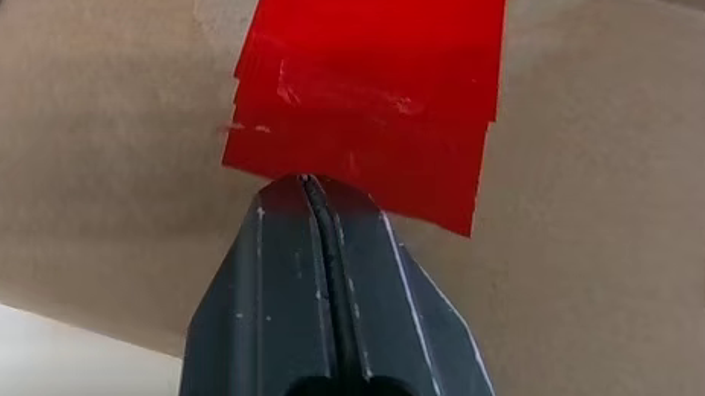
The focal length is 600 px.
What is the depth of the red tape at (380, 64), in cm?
10.9
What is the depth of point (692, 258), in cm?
10.1
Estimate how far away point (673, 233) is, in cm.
10.2
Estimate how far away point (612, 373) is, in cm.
9.4
